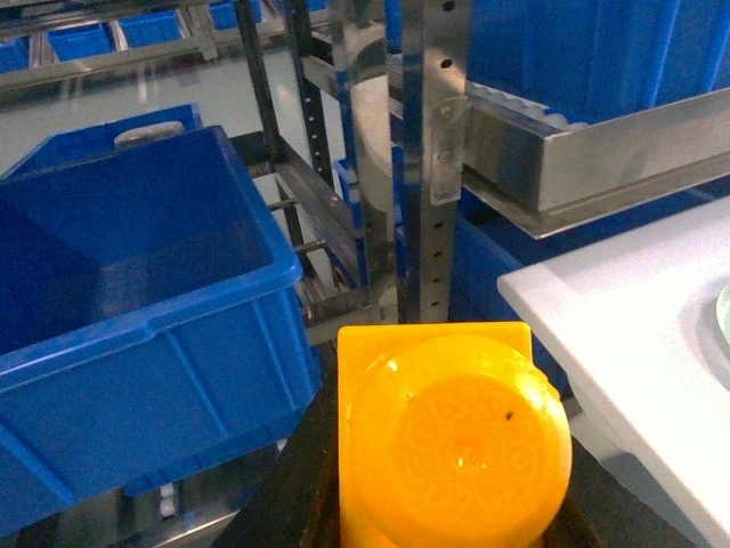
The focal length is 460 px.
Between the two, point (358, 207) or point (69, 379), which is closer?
point (69, 379)

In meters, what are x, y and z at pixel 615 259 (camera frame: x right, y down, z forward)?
(0.276, -0.027, 0.529)

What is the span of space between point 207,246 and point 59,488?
1.427ft

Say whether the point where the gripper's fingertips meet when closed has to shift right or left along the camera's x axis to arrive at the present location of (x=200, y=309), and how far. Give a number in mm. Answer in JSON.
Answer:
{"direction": "left", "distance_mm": 134}

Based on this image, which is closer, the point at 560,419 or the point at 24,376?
the point at 560,419

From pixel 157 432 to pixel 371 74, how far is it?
35.4 centimetres

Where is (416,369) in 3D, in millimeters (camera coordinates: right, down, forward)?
(6, 12, 65)

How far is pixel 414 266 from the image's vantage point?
0.64 meters

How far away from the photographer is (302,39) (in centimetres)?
96.9

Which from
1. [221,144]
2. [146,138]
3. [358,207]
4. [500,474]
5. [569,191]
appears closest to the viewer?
[500,474]

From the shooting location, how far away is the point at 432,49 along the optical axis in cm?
43.3

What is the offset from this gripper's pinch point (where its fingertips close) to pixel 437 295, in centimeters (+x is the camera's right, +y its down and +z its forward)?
(8.1, -0.5, 57.3)

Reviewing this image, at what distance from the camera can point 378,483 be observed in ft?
0.20

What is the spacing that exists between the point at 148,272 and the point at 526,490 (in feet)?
2.45

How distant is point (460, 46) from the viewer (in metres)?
0.44

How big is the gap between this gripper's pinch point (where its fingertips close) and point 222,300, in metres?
0.26

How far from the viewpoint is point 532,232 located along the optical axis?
17.78 inches

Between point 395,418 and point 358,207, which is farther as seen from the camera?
point 358,207

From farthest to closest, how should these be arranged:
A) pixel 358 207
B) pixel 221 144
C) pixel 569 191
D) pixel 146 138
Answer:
pixel 146 138, pixel 221 144, pixel 358 207, pixel 569 191

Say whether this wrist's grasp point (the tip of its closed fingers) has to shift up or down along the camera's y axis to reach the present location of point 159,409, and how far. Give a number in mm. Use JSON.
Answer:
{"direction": "down", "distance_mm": 79}

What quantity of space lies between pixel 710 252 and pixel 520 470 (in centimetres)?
59.2

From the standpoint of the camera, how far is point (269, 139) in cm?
110.1

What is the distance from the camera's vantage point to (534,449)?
61mm

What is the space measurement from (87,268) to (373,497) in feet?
2.66

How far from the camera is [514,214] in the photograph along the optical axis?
477 mm

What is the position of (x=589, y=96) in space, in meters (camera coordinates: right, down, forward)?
(0.201, -0.176, 0.432)
